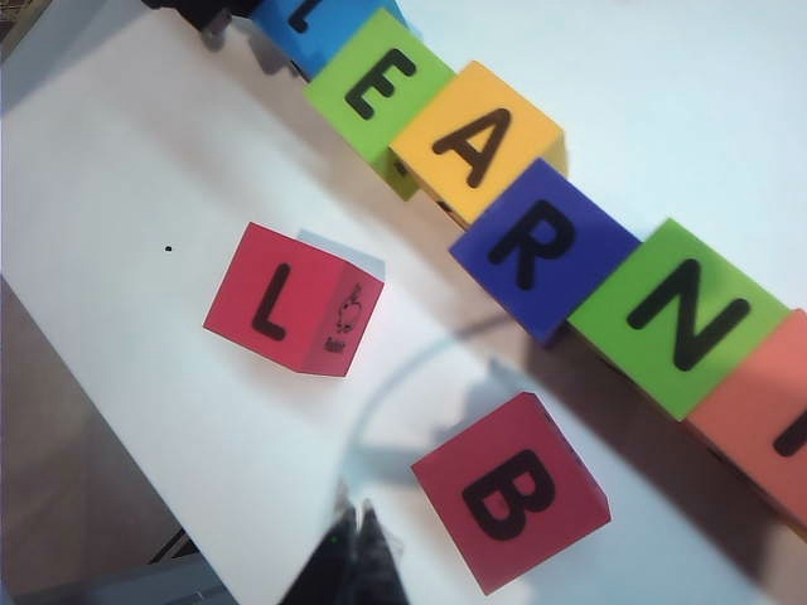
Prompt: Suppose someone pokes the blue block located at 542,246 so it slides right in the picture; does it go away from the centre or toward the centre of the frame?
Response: away from the centre

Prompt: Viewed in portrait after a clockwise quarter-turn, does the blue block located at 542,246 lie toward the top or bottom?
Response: bottom

